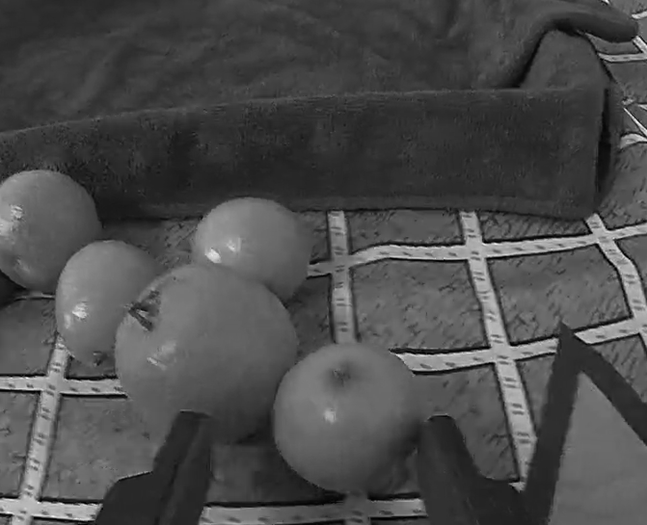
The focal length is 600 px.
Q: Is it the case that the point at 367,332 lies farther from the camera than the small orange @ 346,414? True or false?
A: True.
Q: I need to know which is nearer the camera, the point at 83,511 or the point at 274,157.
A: The point at 83,511.
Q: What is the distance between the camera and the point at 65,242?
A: 16.7 cm.
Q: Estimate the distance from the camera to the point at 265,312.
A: 13.4 cm.
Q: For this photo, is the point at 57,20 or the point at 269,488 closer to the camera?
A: The point at 269,488.
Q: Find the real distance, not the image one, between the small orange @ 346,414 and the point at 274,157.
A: 9.5 cm.
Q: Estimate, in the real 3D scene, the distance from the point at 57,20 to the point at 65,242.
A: 23.2 cm.
